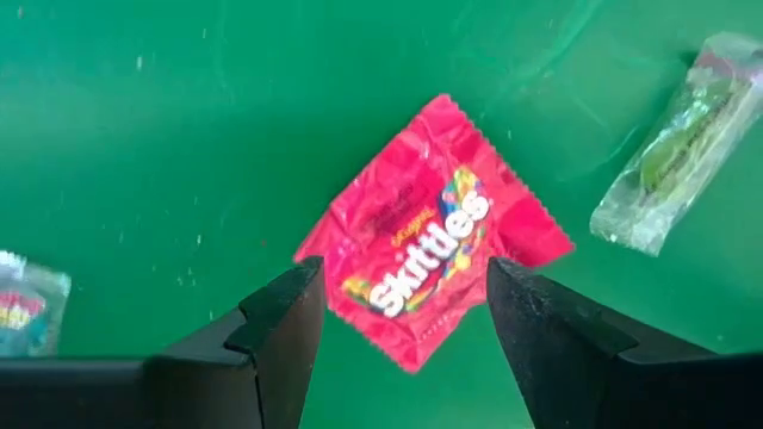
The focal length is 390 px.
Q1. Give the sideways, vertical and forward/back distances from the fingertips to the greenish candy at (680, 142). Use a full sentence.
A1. The displacement from the fingertips to the greenish candy at (680, 142) in the end-effector frame is 94 millimeters to the right, 32 millimeters up and 39 millimeters forward.

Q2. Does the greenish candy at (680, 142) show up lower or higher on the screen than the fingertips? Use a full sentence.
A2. In the shot, the greenish candy at (680, 142) appears higher than the fingertips.

